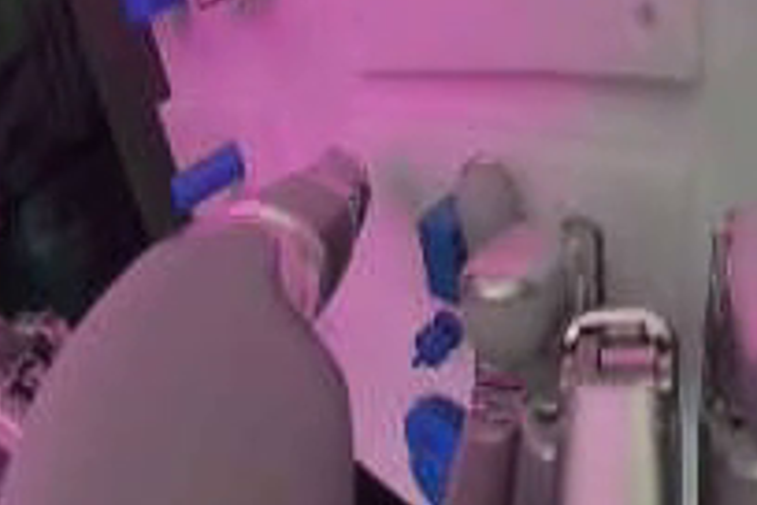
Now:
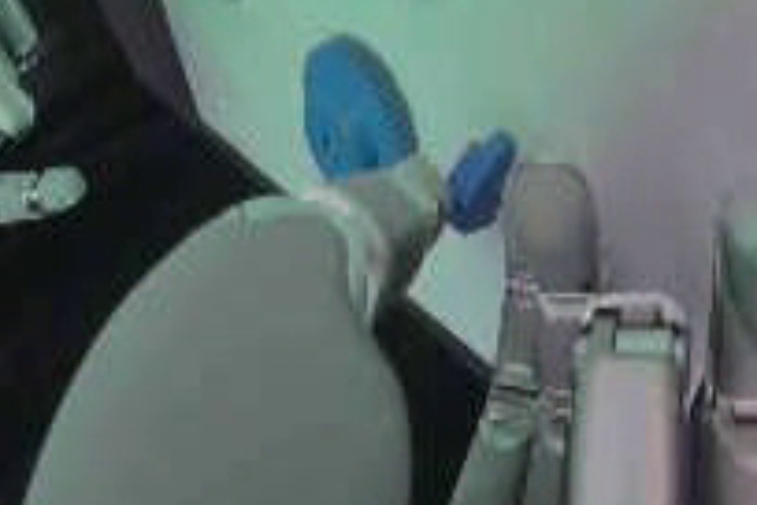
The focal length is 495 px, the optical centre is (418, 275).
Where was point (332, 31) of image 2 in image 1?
[430, 388]
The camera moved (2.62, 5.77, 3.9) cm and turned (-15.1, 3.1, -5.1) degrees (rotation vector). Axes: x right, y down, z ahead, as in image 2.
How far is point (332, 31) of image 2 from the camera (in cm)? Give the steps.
Match in image 1: (430, 388)
Lens distortion: too large to triangulate
Estimated depth ≈ 18.2 cm
